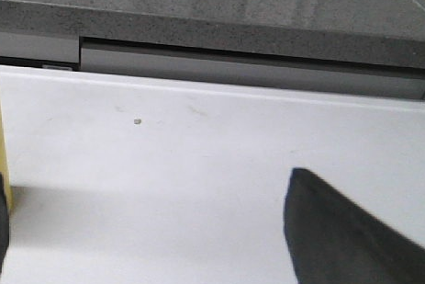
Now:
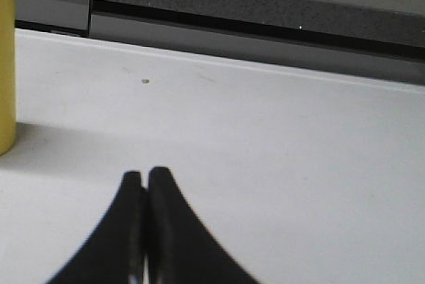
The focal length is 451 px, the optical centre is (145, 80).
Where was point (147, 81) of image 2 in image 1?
[139, 121]
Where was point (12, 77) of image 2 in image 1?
[2, 160]
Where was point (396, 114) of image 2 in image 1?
[386, 140]
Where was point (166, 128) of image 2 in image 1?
[159, 178]
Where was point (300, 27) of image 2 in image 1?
[291, 54]
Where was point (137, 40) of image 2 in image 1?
[129, 70]
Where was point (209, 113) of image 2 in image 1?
[201, 156]
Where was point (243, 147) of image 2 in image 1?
[234, 195]
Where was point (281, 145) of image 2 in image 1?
[271, 190]
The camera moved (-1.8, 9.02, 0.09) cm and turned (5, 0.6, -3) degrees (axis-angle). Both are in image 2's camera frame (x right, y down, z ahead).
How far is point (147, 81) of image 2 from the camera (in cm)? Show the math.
Same point in image 1: (139, 121)
Lens distortion: small
With the camera's turn undone = (139, 121) rotated by (-5, -0.6, 3) degrees = (131, 161)
Shift in y = 161 - 81 = 80 px
Pixels from centre = 161 - 80 = 81 px
Depth = (focal length * move down - pixels from centre * move ahead) / shift = (451 * 9.02 - 81 * 0.09) / 80 = (4068.02 - 7.29) / 80 = 4060.73 / 80 = 50.8 cm
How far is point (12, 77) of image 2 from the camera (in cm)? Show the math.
Same point in image 1: (2, 160)
Lens distortion: small
With the camera's turn undone = (2, 160) rotated by (-5, -0.6, 3) degrees = (-11, 194)
Shift in y = 194 - 77 = 117 px
Pixels from centre = 194 - 80 = 114 px
Depth = (focal length * move down - pixels from centre * move ahead) / shift = (451 * 9.02 - 114 * 0.09) / 117 = (4068.02 - 10.26) / 117 = 4057.76 / 117 = 34.7 cm
